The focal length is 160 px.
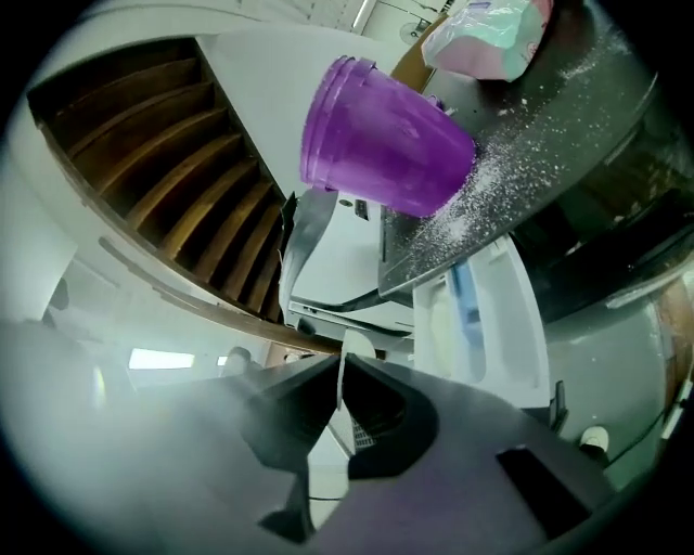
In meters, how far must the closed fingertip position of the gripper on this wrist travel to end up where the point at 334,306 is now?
0.503

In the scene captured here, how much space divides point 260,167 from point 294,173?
0.358 metres

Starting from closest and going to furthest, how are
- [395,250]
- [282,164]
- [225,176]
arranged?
1. [395,250]
2. [225,176]
3. [282,164]

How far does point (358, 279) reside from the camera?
530mm

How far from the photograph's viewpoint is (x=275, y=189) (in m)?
1.569

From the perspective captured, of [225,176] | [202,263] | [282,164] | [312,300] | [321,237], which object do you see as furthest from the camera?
[282,164]

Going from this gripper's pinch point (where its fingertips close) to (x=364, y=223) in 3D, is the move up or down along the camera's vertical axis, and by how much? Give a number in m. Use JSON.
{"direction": "up", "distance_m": 0.230}

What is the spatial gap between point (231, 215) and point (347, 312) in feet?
4.232

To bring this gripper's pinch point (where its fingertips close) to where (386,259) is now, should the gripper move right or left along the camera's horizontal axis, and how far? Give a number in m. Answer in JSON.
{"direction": "right", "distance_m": 0.078}

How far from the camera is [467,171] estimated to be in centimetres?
14.4

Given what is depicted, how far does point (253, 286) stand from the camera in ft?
4.624

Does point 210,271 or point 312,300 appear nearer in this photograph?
point 312,300

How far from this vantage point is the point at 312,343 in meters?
1.429

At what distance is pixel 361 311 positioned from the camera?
60.7cm

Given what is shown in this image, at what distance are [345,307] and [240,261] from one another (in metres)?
1.143

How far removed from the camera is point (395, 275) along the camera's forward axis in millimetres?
254

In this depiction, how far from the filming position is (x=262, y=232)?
1468 mm

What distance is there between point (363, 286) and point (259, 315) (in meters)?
1.188

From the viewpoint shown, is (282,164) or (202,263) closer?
(202,263)

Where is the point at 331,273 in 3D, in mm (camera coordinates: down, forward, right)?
(-4, 516, -52)

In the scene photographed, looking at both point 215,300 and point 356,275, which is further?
point 215,300

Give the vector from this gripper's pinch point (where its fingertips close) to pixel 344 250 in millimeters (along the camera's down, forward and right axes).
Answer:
(-126, 387, -3)

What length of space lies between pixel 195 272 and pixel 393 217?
1.255 meters

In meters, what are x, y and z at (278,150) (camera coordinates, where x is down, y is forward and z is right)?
(-1.141, 1.214, -0.634)

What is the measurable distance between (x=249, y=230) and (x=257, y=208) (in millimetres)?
224

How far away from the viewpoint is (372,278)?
530mm

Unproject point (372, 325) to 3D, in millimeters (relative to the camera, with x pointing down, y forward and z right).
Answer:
(219, 679, 107)
